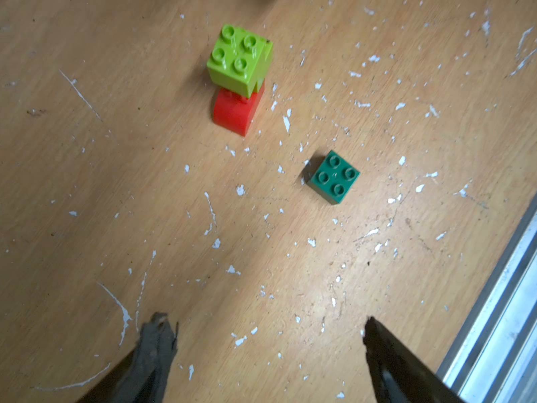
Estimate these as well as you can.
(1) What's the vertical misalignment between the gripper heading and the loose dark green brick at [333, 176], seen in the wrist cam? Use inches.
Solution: Up: 0.8 in
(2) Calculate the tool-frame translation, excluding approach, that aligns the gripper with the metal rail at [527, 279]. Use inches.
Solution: Right: 9.7 in, down: 2.6 in
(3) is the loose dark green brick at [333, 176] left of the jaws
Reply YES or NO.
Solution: NO
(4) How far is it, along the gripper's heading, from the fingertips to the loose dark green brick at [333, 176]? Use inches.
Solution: 4.7 in
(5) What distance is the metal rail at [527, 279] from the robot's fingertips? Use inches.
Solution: 10.7 in
